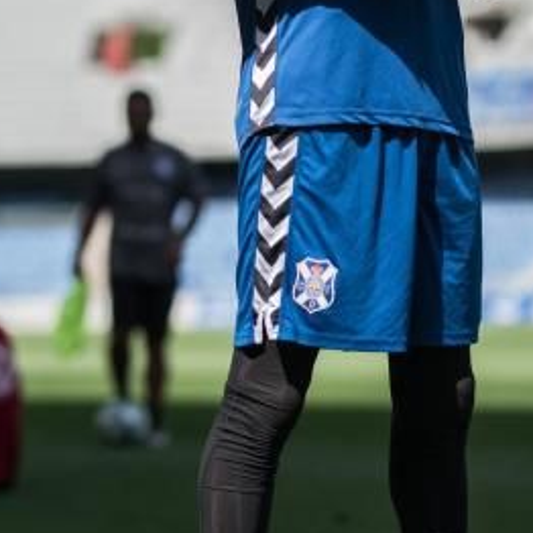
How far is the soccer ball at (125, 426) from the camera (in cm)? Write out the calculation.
Edge pixels: (94, 424), (149, 424)
Actual size: about 33.1 cm
Apparent size = 149 - 94 = 55 px
Focal length: about 2500 px
Distance = focal length * actual size / apparent size = 2500 * 33.1 / 55 = 1504.5 cm
